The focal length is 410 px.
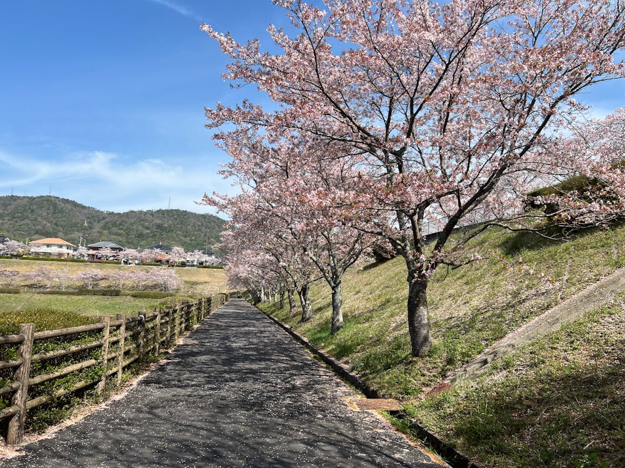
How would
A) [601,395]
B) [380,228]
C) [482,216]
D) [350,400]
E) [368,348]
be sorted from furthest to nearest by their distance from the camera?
[482,216]
[368,348]
[380,228]
[350,400]
[601,395]

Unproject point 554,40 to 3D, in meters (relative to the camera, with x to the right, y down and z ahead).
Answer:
(4.78, -3.84, 8.14)

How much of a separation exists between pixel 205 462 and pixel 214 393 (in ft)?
12.1

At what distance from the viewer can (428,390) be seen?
7402mm

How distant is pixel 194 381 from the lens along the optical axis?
924 cm

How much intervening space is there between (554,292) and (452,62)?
5558mm

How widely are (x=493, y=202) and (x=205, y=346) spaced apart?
35.9 ft

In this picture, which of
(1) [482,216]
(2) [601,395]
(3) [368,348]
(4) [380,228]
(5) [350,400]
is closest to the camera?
(2) [601,395]

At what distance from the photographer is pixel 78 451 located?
190 inches

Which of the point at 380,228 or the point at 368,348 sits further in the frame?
the point at 368,348

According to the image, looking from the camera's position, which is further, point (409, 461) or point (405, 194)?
point (405, 194)

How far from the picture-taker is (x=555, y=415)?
4.73 meters

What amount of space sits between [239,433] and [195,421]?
2.98 ft

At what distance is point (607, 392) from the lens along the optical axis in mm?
4688

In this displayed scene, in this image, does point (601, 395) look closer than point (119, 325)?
Yes

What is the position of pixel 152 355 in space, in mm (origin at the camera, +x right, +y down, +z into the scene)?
(-4529, 3465, 11656)

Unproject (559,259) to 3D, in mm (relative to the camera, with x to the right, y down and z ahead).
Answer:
(6663, 682, 11078)

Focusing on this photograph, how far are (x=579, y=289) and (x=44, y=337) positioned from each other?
9.69m

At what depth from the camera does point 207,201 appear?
72.8 ft

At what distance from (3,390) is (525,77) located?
9.10 m

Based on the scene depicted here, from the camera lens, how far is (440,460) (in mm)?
5160

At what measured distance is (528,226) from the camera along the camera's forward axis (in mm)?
15406

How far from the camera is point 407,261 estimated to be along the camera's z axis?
9234 millimetres
